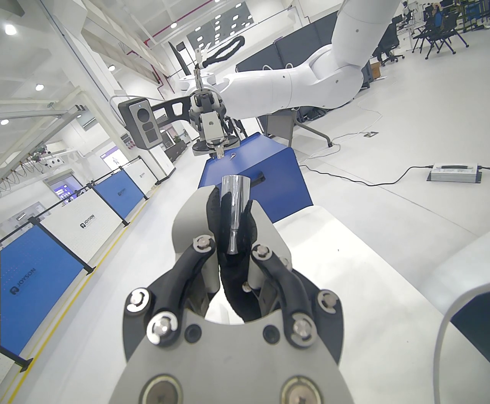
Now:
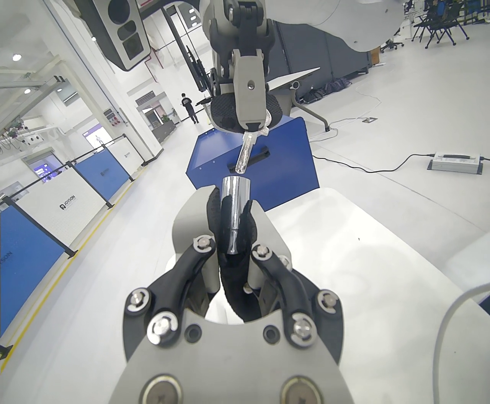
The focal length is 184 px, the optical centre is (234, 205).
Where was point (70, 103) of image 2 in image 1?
[89, 128]
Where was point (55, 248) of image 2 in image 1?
[75, 265]
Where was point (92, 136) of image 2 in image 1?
[109, 158]
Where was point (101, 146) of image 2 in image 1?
[118, 168]
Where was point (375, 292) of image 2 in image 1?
[347, 293]
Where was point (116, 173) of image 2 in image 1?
[132, 193]
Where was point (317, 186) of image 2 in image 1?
[311, 203]
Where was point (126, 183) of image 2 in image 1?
[141, 201]
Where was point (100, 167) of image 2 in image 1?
[117, 187]
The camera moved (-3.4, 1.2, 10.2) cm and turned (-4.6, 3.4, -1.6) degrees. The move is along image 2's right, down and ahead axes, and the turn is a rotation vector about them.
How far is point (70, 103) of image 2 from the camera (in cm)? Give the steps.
Same point in image 1: (89, 128)
Lens distortion: too large to triangulate
Depth by eye: about 522.5 cm
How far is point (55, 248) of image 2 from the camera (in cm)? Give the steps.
Same point in image 1: (75, 265)
Lens distortion: too large to triangulate
Depth by eye: about 257.3 cm
